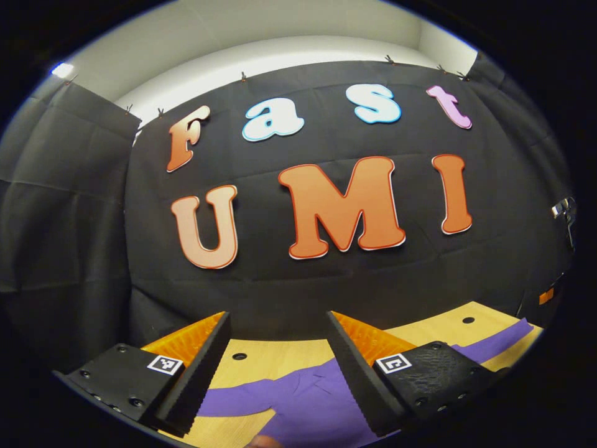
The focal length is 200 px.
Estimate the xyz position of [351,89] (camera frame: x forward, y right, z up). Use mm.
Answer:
(641, 244, 639)

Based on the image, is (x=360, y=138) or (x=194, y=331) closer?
(x=194, y=331)

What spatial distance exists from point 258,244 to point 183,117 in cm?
87.5

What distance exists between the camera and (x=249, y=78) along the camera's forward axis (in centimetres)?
74.0

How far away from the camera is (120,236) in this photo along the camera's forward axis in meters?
0.748

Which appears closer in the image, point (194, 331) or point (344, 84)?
point (194, 331)

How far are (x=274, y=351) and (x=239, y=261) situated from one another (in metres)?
0.435

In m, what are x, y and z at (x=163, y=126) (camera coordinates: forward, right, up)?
(0.814, -0.746, 0.650)

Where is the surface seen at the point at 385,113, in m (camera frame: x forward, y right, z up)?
(0.619, 0.355, 0.489)

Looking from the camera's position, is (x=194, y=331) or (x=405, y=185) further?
(x=405, y=185)

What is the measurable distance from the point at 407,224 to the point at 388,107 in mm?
532

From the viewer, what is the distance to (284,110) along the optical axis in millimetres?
694

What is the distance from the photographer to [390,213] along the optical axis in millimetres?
600

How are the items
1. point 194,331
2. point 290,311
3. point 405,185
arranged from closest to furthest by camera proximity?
1. point 194,331
2. point 405,185
3. point 290,311

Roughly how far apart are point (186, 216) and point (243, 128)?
487mm

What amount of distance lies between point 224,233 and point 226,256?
0.099 meters

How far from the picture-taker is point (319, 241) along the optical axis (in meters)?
0.639

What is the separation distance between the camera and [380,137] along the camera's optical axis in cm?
61.9

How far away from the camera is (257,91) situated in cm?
72.7

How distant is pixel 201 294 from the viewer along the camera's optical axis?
72.5cm

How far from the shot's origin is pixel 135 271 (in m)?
0.760

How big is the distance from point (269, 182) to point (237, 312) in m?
0.595

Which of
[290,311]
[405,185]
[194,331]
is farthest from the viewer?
[290,311]
